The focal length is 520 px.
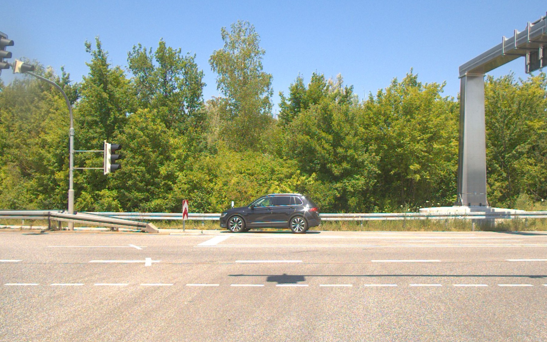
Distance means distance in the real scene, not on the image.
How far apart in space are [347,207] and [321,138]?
3765 mm

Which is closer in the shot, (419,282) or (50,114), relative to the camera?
(419,282)

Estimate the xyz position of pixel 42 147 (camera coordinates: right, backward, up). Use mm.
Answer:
(-14879, -33634, 1450)

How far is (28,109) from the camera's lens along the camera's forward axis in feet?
127

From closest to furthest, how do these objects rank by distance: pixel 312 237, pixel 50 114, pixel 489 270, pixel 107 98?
pixel 489 270, pixel 312 237, pixel 107 98, pixel 50 114

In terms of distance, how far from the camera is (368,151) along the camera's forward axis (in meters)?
30.6

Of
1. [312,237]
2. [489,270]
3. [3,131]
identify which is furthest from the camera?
[3,131]

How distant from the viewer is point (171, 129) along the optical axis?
32.8 meters

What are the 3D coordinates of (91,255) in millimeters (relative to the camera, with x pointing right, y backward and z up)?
(-4312, -12306, -1902)

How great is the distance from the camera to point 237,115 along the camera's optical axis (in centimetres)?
3864

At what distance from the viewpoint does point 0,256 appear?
470 inches

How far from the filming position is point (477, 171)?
26390 millimetres

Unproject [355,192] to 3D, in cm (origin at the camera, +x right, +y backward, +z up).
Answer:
(433, -2704, -106)

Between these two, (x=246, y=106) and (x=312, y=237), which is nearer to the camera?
(x=312, y=237)

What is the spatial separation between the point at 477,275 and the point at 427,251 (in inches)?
166

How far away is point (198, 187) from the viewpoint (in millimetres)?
28268

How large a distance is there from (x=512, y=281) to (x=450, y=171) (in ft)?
83.2

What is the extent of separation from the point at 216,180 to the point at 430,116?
12.1 m

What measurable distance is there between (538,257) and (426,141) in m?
16.2

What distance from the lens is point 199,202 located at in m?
28.1

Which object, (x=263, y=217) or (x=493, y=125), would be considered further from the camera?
(x=493, y=125)

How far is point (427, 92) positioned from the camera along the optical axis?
2789 cm

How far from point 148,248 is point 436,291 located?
28.5ft
